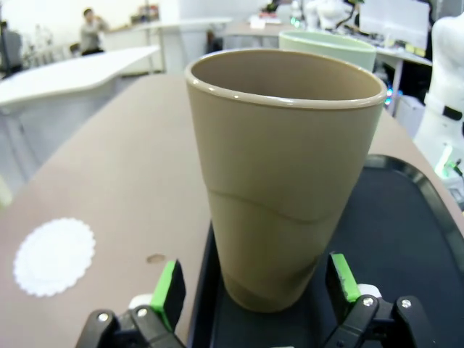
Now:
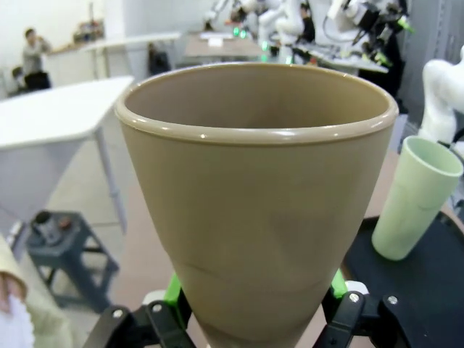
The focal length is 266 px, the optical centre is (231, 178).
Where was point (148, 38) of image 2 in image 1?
[202, 21]
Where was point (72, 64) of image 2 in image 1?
[128, 43]
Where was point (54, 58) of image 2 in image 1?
[111, 36]
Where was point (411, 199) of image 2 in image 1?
hidden
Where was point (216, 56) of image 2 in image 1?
[253, 35]
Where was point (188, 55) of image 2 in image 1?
[226, 34]
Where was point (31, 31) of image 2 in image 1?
[89, 11]
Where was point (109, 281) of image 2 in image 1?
hidden
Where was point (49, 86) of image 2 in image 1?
hidden
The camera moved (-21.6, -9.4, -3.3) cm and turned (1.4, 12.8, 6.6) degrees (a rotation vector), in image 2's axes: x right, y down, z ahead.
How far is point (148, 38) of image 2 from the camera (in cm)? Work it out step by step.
Same point in image 1: (202, 21)
Lens distortion: too large to triangulate
Estimated depth ≈ 257.6 cm
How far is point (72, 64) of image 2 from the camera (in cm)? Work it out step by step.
Same point in image 1: (128, 43)
Lens distortion: too large to triangulate
Estimated depth ≈ 290.2 cm
